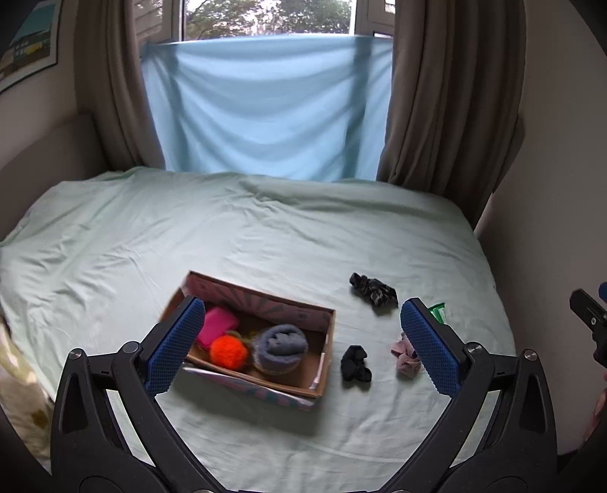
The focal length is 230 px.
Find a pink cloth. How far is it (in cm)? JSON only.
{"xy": [404, 354], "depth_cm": 42.2}
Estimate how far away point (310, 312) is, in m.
0.437
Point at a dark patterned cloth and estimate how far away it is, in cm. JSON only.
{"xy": [374, 290], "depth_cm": 54.5}
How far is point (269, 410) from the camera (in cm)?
35.4
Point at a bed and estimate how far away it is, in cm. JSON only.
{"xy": [265, 227], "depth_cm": 77.2}
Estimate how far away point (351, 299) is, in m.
0.558
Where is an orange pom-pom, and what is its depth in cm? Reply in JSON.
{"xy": [227, 350], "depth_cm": 39.0}
